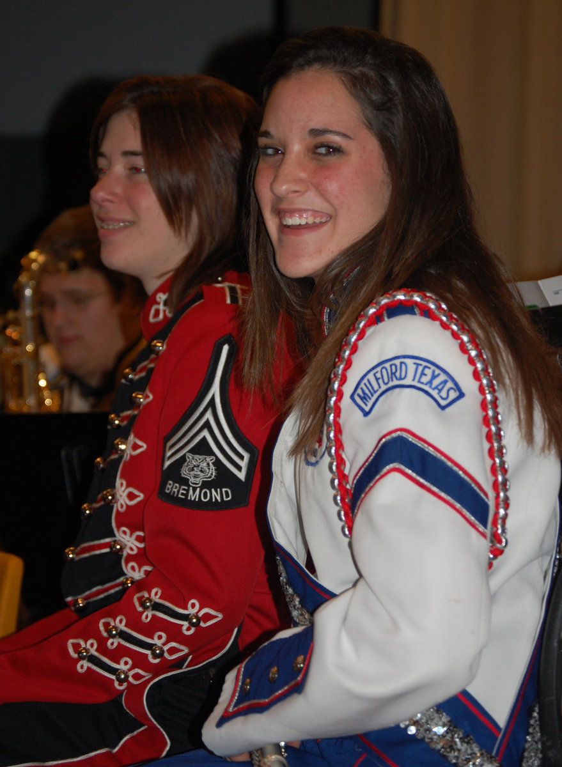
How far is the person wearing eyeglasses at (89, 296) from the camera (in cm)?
356.5
